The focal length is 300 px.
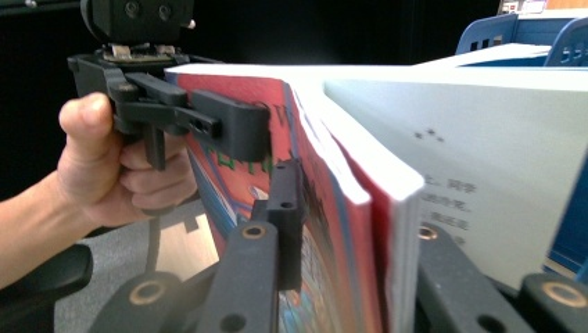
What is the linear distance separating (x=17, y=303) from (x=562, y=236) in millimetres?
636

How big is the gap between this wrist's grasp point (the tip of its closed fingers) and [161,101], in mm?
82

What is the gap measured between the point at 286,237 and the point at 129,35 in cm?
16.3

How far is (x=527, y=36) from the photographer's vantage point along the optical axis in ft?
1.077

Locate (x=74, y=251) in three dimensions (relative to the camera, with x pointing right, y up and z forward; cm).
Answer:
(-29.1, -11.4, 39.6)

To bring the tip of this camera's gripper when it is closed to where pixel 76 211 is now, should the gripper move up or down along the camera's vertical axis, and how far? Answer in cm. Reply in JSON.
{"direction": "down", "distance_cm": 2.9}

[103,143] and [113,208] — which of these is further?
[113,208]

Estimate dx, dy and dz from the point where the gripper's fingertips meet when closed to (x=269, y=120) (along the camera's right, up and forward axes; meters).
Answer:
(-0.018, 0.025, 0.009)

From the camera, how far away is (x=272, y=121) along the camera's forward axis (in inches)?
4.75

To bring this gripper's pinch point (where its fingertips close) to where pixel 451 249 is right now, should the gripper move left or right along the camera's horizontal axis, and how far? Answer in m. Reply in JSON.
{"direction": "right", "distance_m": 0.026}

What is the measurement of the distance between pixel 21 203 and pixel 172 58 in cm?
17.8

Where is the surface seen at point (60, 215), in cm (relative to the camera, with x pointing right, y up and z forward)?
(-18.3, -3.9, 23.5)

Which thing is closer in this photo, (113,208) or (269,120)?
(269,120)

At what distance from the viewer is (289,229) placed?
0.242 ft

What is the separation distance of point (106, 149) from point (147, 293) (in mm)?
153

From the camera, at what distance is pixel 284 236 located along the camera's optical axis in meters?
0.073

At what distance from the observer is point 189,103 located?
5.51 inches

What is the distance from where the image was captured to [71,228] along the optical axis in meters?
0.242

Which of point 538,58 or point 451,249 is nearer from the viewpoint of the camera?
point 451,249

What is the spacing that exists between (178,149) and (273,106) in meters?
0.101

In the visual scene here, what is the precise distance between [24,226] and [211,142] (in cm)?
21.5

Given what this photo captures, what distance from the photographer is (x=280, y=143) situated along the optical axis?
122 millimetres

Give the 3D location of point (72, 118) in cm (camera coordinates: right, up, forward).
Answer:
(-11.4, 2.4, 15.4)

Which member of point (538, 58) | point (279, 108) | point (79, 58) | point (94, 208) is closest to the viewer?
point (279, 108)

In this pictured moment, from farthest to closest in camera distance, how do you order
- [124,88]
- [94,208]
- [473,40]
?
1. [473,40]
2. [94,208]
3. [124,88]

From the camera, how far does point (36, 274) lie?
36.1 cm

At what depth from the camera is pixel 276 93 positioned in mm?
114
